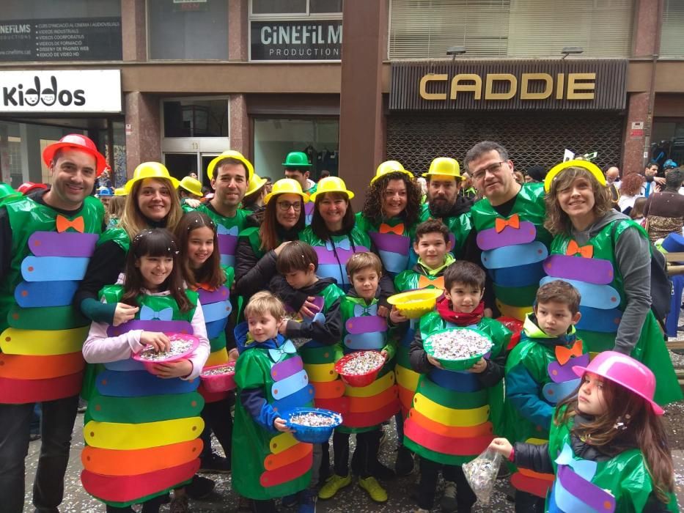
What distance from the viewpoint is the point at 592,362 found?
1.90 m

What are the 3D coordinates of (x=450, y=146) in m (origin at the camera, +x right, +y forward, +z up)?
(2.87, 12.96, 2.90)

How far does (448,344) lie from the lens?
248 centimetres

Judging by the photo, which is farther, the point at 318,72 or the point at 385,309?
the point at 318,72

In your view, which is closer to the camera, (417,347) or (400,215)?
(417,347)

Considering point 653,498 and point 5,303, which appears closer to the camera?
point 653,498

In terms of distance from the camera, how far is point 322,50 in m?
13.4

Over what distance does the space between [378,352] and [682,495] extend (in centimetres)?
226

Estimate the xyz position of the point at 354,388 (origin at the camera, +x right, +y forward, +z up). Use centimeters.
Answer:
(8, 311, -84)

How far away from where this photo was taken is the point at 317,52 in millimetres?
13391

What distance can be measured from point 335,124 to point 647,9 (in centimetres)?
808

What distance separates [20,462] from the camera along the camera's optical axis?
2525 millimetres

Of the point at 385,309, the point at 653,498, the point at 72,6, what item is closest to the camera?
the point at 653,498

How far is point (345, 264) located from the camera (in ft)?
10.7

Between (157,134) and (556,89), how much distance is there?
10.9 m

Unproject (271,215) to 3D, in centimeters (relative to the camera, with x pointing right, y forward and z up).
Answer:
(-49, 342, 29)

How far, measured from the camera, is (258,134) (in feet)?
46.0

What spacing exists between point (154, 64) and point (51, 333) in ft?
42.4

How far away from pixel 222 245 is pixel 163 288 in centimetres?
100

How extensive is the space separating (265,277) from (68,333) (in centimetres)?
114

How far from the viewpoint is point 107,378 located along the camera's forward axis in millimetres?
2469

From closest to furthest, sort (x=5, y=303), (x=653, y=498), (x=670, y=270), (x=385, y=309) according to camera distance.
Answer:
(x=653, y=498) < (x=5, y=303) < (x=385, y=309) < (x=670, y=270)

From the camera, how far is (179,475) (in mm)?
2533
